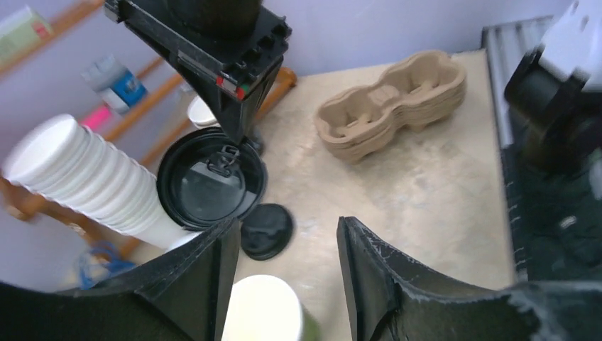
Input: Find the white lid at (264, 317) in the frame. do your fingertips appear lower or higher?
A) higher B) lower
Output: A)
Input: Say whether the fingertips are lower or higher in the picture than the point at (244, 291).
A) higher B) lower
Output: A)
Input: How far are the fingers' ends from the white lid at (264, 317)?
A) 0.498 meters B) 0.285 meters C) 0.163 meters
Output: C)
